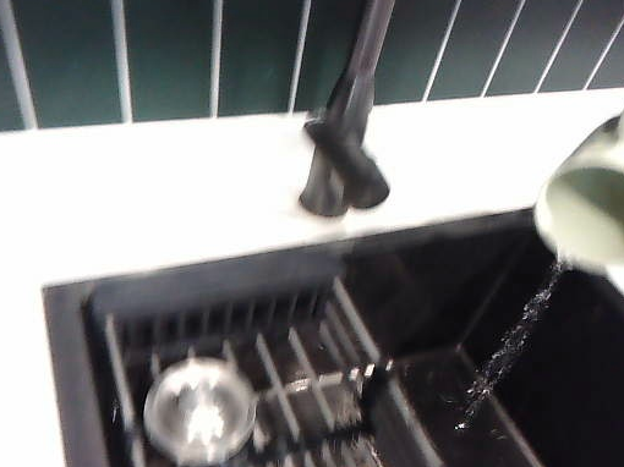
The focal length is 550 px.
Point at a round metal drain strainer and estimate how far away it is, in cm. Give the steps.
Pixel: (201, 410)
Edges: (145, 407), (254, 418)
Size in the image = sqrt((254 - 145)**2 + (418 - 407)**2) = 110 px
Physical size ~ 8.5 cm
Depth = focal length * physical size / size in the image = 550 * 8.5 / 110 = 42.5 cm
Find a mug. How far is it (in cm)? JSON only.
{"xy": [608, 204], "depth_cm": 40.0}
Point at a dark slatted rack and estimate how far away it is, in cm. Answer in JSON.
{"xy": [290, 418], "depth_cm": 45.6}
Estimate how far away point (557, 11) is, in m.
0.57
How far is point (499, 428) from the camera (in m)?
0.64
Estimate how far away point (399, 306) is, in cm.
59.8
